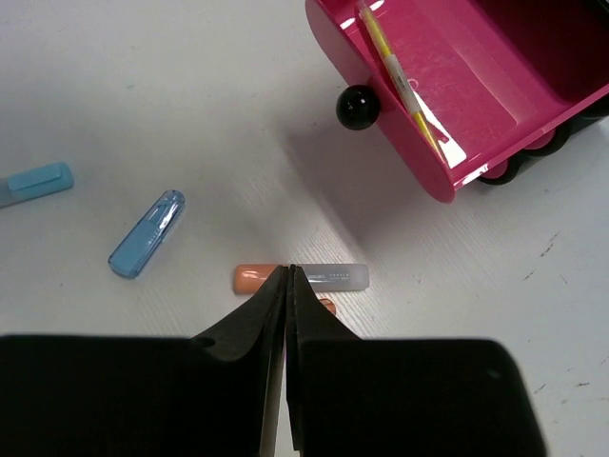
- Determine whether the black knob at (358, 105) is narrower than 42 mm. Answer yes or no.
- Yes
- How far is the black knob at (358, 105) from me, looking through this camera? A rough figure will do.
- 250 mm
